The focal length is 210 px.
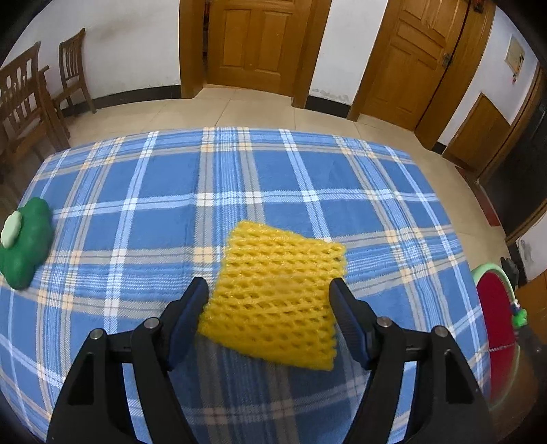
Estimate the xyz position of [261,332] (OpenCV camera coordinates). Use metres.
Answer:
(-0.005, 0.057, 0.102)

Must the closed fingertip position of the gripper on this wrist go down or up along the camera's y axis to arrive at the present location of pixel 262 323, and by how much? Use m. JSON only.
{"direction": "down", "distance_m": 0.018}

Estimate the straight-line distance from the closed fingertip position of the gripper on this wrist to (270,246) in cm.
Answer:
2.2

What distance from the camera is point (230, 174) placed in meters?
0.177

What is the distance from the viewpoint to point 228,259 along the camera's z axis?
123 millimetres

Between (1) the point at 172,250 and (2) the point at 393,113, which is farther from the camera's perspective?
(2) the point at 393,113

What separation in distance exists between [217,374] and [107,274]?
100mm

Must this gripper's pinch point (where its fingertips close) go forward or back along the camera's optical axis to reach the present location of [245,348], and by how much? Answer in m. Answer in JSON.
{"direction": "back", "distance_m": 0.032}

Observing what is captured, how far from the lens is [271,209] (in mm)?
162

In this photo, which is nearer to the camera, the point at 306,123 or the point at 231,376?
the point at 231,376

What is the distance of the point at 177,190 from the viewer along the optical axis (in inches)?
6.30

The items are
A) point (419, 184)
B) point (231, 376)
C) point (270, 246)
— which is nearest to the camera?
point (231, 376)

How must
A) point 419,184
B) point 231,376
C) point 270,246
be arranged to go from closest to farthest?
point 231,376
point 270,246
point 419,184

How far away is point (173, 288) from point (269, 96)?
1.758 m

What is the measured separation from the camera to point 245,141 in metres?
0.206

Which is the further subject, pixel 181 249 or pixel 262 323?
pixel 181 249

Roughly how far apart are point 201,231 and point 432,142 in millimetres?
2247

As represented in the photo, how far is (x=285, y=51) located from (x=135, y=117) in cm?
125.2

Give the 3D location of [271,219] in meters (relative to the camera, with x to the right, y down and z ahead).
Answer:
(0.001, -0.005, 0.157)

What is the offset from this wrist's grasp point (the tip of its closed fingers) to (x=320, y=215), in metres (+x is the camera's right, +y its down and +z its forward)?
(0.040, -0.043, 0.034)

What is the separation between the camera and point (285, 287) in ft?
0.382

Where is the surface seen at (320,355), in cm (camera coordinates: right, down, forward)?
(2.7, 7.1, 9.8)

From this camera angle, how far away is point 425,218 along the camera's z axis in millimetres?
185

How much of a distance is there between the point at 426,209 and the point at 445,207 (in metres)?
1.393

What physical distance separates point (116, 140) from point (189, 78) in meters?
1.525

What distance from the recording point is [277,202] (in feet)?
0.546

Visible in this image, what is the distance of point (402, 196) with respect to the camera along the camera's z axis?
0.197 metres
